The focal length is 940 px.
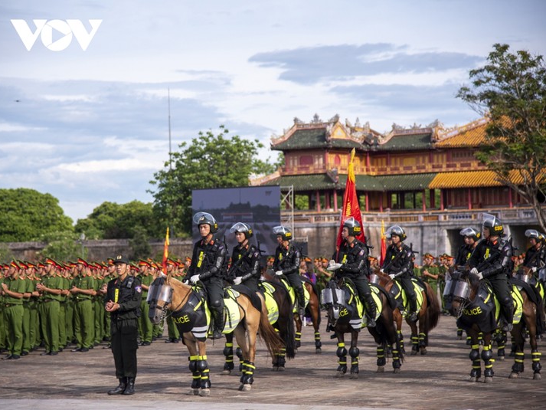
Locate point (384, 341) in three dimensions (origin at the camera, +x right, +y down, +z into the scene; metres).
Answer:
(2.11, 2.57, 17.72)

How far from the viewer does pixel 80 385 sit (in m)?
16.4

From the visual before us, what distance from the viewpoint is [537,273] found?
67.8 ft

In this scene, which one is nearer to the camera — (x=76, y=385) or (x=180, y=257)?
(x=76, y=385)

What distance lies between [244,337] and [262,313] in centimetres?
56

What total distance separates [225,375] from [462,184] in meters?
60.8

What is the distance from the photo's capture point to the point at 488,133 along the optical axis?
5028cm

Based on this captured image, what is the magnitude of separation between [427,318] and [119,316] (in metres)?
8.32

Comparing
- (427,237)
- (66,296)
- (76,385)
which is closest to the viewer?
(76,385)

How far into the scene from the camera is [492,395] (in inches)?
551

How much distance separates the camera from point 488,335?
1567 cm

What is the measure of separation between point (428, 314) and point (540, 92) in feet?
97.5

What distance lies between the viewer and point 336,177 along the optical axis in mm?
77640

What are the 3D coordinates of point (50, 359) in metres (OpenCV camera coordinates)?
(-5.16, 3.58, 21.74)

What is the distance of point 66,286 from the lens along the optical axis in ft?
77.9

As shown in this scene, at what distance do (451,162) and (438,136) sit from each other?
258 centimetres

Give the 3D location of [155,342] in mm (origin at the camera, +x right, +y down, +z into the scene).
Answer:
(-3307, 3843, 26350)

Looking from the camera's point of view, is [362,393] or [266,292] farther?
[266,292]

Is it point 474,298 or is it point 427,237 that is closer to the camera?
point 474,298

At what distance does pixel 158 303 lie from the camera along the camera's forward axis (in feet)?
45.9

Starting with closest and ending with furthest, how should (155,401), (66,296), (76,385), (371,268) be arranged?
(155,401) → (76,385) → (371,268) → (66,296)

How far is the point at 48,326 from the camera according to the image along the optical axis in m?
23.3

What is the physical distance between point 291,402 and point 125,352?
2936mm
